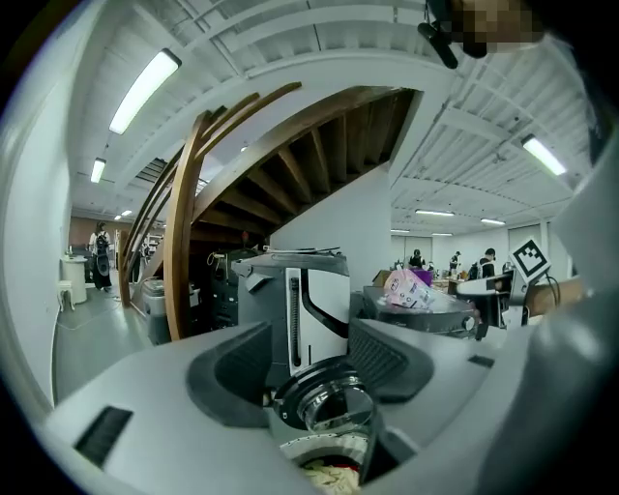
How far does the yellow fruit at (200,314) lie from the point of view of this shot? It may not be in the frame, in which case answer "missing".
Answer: missing
